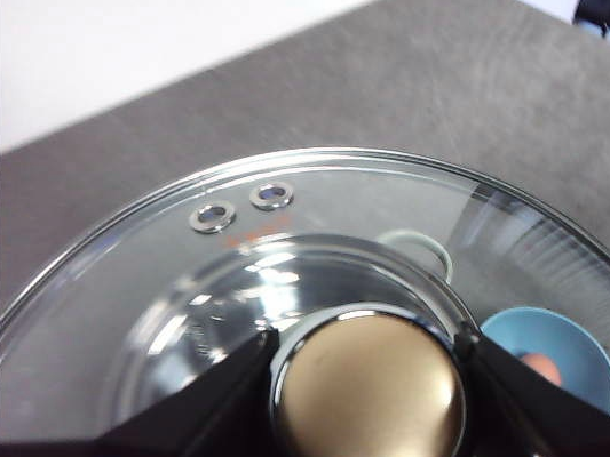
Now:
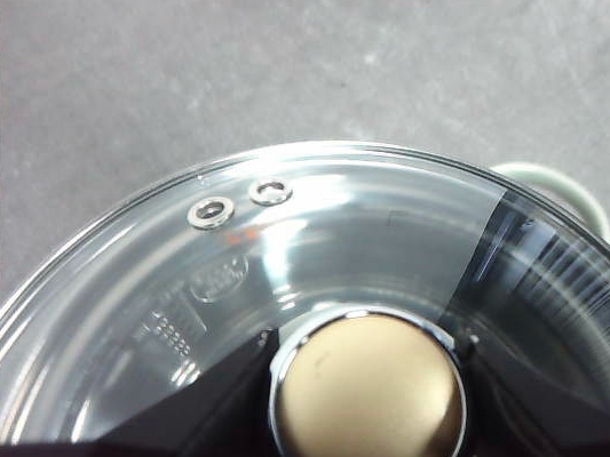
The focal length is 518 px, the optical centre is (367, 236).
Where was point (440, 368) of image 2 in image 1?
moved
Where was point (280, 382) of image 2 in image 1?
moved
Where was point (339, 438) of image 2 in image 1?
moved
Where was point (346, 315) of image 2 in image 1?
moved
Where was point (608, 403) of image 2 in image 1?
hidden
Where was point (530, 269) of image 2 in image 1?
[394, 278]
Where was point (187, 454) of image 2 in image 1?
on the gripper
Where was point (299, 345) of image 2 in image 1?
moved
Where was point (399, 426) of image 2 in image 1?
moved
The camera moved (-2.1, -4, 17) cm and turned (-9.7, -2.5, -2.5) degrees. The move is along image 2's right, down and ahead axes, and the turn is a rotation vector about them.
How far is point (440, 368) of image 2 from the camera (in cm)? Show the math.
Same point in image 1: it moved, so can't triangulate
Estimated depth ≈ 10.4 cm
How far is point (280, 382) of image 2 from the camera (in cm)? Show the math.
Same point in image 1: it moved, so can't triangulate
Estimated depth ≈ 10.6 cm
